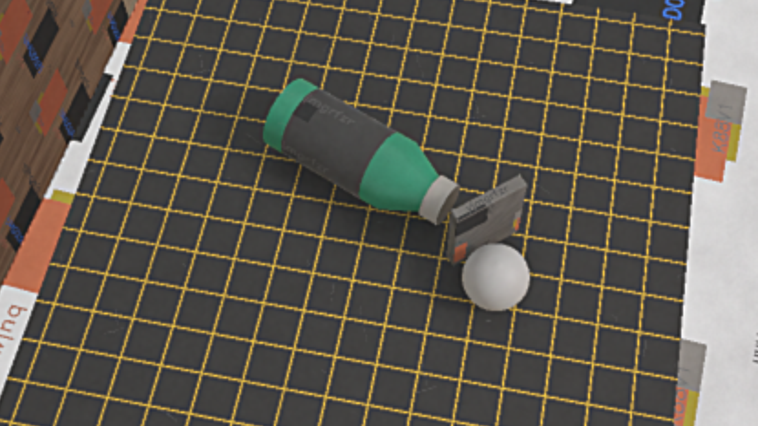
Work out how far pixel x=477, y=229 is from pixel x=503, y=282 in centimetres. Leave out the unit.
3.9
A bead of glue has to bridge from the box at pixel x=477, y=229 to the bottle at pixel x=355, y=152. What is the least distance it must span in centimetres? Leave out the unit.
1.5
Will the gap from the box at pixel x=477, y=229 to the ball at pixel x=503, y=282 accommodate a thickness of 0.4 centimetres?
yes
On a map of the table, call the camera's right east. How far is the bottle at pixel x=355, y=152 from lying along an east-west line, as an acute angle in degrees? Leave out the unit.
34
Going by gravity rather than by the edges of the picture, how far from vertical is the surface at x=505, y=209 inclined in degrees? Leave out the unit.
0
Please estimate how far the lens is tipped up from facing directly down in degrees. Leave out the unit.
27
